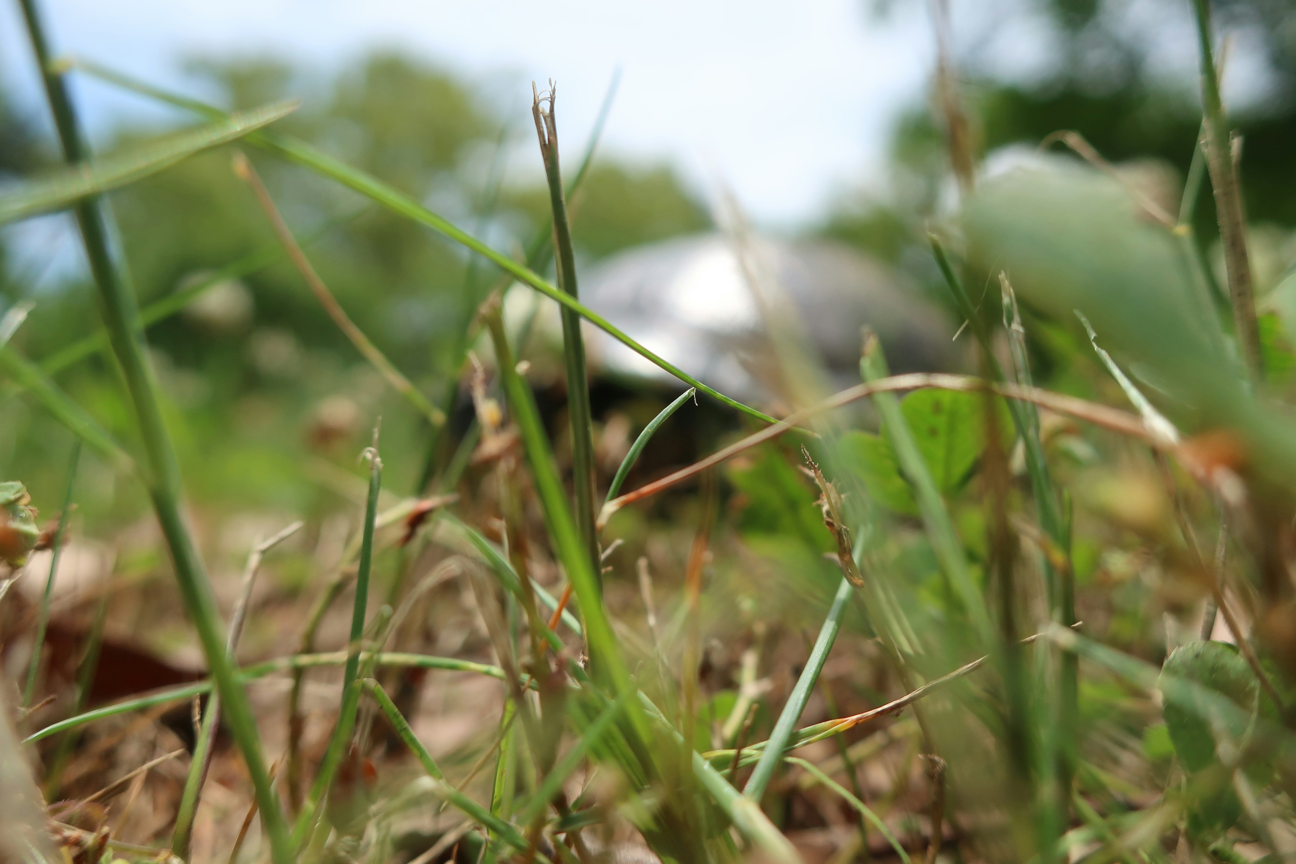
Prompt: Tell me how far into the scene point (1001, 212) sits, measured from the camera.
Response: 7.7cm.

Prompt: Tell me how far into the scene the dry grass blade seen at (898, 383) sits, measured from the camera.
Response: 10.4cm.

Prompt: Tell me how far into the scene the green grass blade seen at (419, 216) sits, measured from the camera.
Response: 12.6cm.

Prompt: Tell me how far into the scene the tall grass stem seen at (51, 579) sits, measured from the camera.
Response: 14.5cm.

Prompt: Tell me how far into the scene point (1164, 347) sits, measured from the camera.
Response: 7.3cm.

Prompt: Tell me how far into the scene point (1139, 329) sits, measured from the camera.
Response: 7.4cm.

